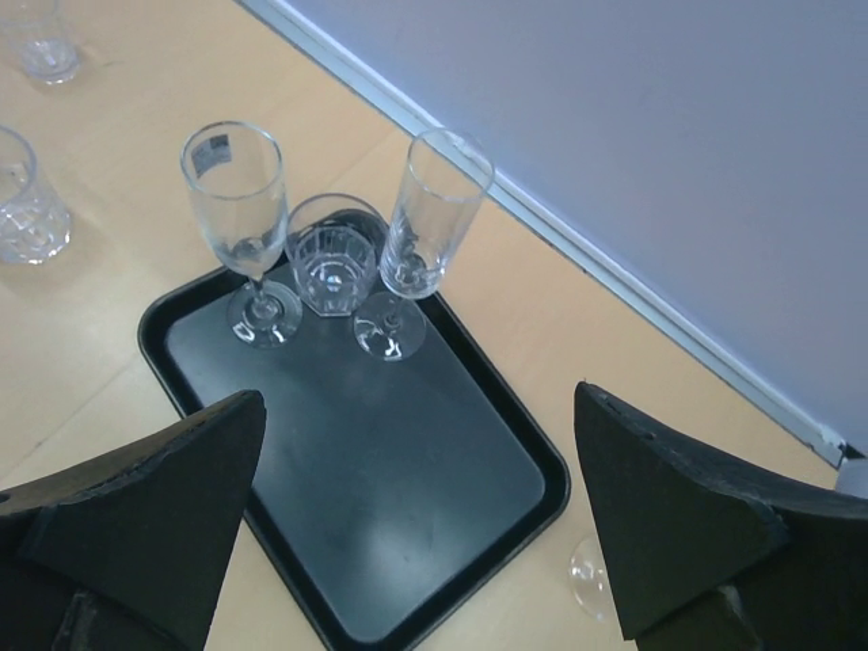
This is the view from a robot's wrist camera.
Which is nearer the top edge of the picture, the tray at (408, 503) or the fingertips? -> the fingertips
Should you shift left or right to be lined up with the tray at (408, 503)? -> left
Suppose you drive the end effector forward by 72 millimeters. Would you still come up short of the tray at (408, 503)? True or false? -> true
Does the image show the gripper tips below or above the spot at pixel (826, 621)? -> above
